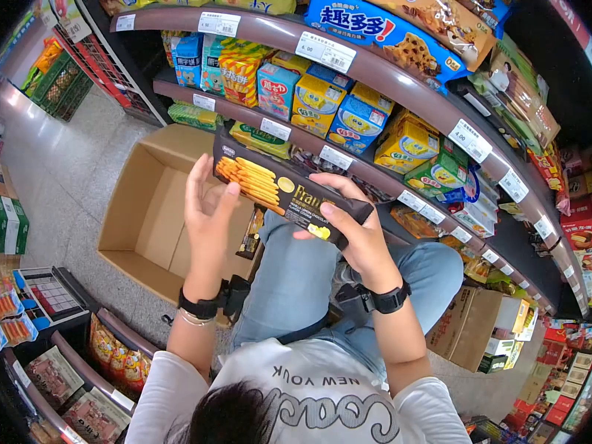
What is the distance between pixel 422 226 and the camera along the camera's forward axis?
686 mm

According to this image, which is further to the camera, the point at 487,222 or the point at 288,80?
the point at 487,222

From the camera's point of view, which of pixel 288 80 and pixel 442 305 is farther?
pixel 442 305

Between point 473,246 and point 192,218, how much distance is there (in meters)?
0.767

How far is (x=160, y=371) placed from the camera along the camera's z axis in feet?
0.758

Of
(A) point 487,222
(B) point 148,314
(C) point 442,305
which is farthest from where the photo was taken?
(B) point 148,314

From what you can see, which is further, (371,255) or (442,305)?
(442,305)

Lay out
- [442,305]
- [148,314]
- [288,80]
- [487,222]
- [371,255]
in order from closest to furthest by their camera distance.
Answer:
[371,255], [288,80], [442,305], [487,222], [148,314]

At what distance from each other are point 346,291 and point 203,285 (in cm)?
18.8

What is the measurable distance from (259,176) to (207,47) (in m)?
0.413

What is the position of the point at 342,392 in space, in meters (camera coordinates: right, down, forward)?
(0.059, 0.224, 0.234)

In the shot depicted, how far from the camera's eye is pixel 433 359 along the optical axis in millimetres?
864

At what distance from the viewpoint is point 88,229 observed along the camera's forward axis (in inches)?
31.01

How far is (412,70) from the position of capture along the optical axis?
22.2cm

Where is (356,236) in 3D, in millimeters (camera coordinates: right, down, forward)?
(63, 15, 233)

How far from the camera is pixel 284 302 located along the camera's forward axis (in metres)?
0.417

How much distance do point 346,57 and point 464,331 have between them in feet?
3.113

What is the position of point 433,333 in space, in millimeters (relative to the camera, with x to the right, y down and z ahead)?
(604, 497, 788)

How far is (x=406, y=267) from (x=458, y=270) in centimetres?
13.9

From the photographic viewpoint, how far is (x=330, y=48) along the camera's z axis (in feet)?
0.776

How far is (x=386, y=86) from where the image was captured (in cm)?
25.0

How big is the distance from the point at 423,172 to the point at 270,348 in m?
0.473

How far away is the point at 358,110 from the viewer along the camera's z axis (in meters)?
0.377
